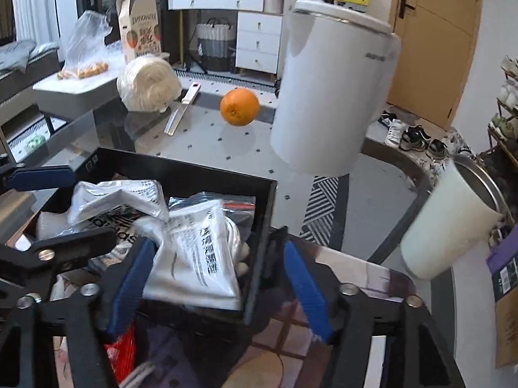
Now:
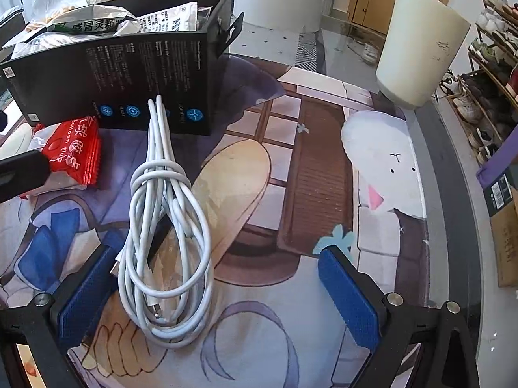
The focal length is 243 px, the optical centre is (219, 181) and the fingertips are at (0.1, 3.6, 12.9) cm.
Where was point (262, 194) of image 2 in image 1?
out of view
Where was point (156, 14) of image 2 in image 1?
[183, 214]
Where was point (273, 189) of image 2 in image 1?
out of view
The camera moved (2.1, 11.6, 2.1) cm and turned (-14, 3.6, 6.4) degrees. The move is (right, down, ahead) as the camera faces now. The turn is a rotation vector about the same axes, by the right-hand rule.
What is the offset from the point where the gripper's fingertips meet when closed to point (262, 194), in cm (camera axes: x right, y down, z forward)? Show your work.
Match in image 1: out of view, so can't triangulate
Depth: about 13.7 cm
Right of the camera = (x - centre x) * depth / focal length = (262 - 219) * 13.7 / 243 = 2.4 cm
Down from the camera = (y - centre y) * depth / focal length = (194 - 181) * 13.7 / 243 = 0.7 cm
From the fingertips = (right, down, depth) - fingertips = (2.4, 0.7, 13.7) - (0.1, 3.6, 12.9) = (2.3, -2.9, 0.8) cm
Would closing now pinch that exact spot? no
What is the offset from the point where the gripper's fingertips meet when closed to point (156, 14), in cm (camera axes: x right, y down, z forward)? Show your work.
Match in image 1: (183, 214)
Lens distortion: too large to triangulate
Depth: about 15.3 cm
Right of the camera: about -5.0 cm
Down from the camera: about -13.2 cm
From the fingertips = (right, down, depth) - fingertips = (-5.0, -13.2, 15.3) - (0.1, 3.6, 12.9) = (-5.1, -16.8, 2.4) cm
Would closing now pinch that exact spot? no
